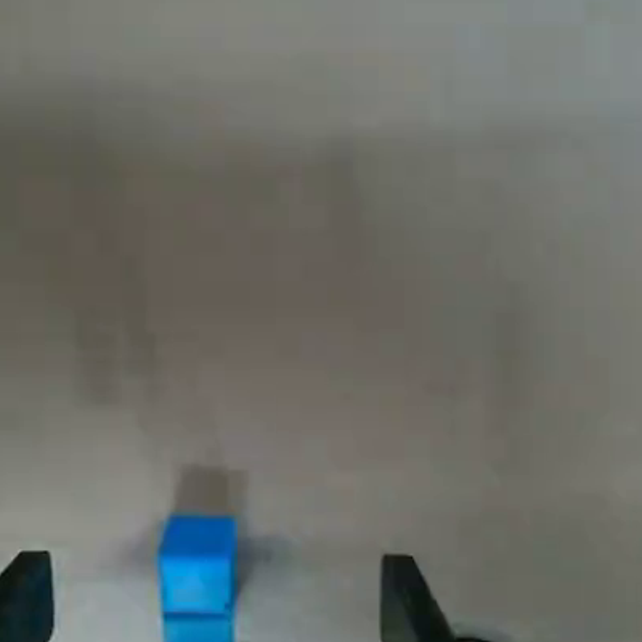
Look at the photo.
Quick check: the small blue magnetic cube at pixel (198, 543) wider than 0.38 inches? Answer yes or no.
yes

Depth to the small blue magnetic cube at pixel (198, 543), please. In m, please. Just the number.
0.174

